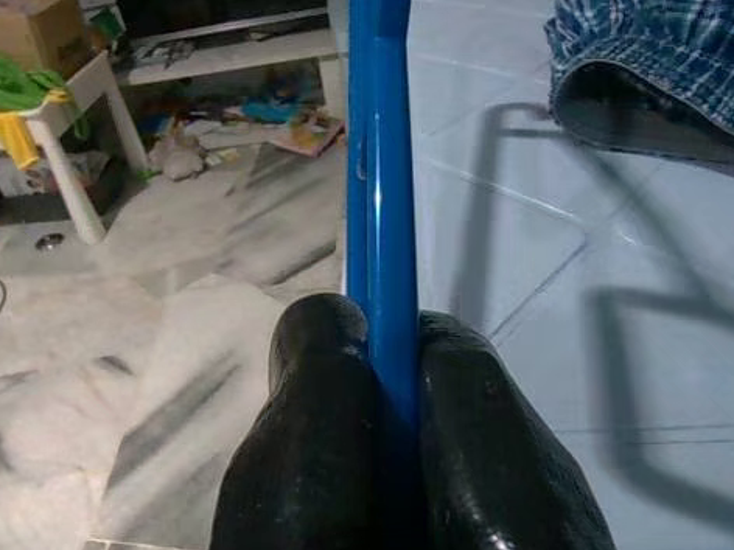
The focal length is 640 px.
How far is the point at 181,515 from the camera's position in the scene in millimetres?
997

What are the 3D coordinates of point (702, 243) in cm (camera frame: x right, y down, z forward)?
(12.2, -1.1, 23.4)

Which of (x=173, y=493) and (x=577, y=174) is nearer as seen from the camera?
(x=577, y=174)

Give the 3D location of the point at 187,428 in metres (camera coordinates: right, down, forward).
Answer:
(-0.335, 0.286, 1.141)

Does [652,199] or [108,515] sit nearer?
[652,199]

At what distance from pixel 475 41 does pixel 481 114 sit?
0.440 ft

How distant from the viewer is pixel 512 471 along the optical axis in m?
0.061

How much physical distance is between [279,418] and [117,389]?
4.272 ft

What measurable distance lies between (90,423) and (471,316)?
1.154 meters

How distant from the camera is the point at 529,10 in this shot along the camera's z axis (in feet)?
1.656

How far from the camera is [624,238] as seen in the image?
243 millimetres

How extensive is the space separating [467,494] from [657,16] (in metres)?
0.269

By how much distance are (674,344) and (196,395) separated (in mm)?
1115

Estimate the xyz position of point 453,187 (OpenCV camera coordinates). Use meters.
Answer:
(0.039, -0.040, 0.291)

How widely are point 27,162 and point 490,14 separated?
56.23 inches

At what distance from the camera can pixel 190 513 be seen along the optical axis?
997 mm

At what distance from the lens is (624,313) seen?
209 mm

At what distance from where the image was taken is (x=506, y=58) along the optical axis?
422 millimetres

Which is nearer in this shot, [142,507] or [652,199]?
[652,199]

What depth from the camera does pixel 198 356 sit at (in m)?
1.290

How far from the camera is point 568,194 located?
27.3 centimetres

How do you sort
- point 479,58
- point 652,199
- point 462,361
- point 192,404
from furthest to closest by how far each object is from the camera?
point 192,404 → point 479,58 → point 652,199 → point 462,361

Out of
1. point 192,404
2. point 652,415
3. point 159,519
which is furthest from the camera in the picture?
point 192,404
